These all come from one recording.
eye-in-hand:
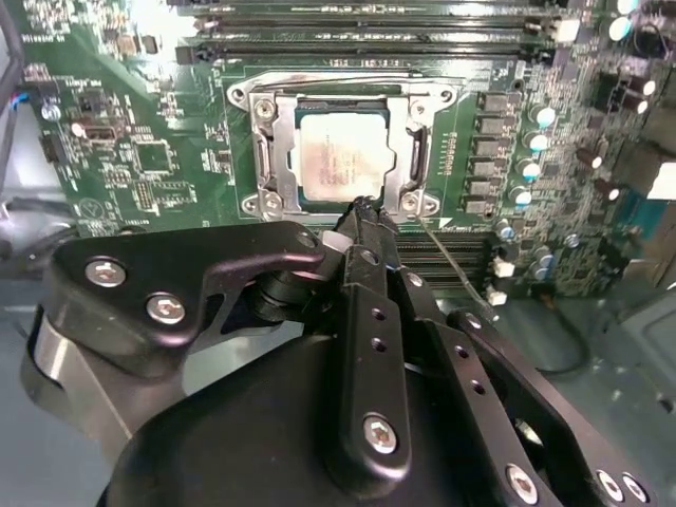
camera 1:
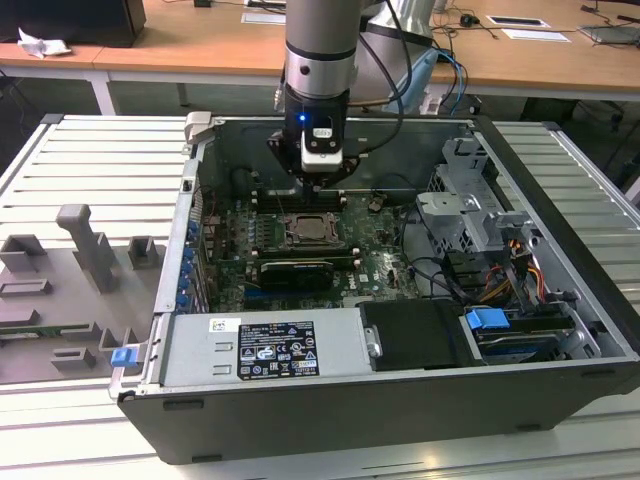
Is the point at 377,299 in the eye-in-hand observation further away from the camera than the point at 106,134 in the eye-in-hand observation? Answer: no
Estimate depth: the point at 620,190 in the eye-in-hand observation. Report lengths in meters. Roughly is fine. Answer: The distance from the camera to the point at 620,190 in the eye-in-hand observation is 0.21 meters.
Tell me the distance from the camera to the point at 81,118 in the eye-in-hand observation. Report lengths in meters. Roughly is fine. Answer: Relative to the camera, the point at 81,118 in the eye-in-hand observation sits at a depth of 0.19 meters.
